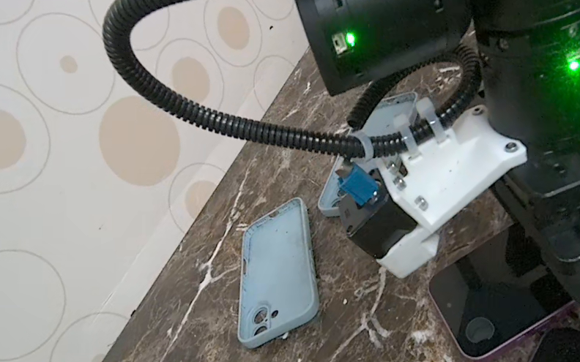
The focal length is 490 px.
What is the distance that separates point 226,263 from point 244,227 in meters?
0.05

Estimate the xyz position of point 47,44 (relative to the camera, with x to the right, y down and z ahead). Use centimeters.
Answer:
(-26.0, -13.7, 57.5)

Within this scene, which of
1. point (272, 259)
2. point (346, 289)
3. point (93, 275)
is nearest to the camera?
point (346, 289)

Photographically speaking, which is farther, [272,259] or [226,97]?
[226,97]

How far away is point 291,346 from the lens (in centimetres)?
38.6

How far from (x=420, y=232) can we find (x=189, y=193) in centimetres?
48.1

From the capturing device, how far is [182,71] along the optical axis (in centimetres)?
68.9

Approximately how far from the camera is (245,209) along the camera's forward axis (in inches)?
22.57

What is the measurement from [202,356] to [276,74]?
1.544 feet

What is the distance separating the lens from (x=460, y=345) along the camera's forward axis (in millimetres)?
294

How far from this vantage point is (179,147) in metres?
0.68

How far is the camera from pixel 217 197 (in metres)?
0.63

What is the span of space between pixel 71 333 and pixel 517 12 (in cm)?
54.7

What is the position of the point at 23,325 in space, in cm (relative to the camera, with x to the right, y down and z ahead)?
(-27.3, 14.2, 53.6)

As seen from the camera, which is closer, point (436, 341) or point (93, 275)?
point (436, 341)

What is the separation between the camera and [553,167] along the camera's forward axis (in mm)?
207

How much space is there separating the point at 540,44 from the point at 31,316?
1.778ft

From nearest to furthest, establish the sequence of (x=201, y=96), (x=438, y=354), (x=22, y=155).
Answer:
(x=438, y=354) < (x=22, y=155) < (x=201, y=96)

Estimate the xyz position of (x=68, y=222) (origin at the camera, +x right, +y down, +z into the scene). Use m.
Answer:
(-0.242, 0.045, 0.575)

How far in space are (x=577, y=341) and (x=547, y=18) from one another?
16.4cm

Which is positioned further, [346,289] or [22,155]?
[22,155]

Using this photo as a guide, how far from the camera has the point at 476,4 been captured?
0.20m

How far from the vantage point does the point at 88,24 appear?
0.61 m
